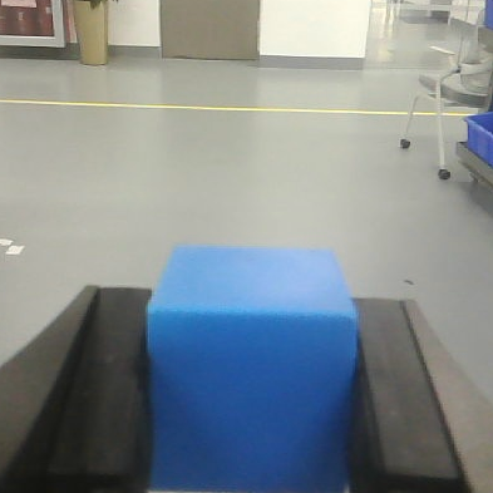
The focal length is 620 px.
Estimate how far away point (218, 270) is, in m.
0.107
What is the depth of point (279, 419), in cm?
9.8
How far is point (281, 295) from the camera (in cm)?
9.8
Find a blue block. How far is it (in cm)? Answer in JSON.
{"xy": [254, 326], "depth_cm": 9.4}
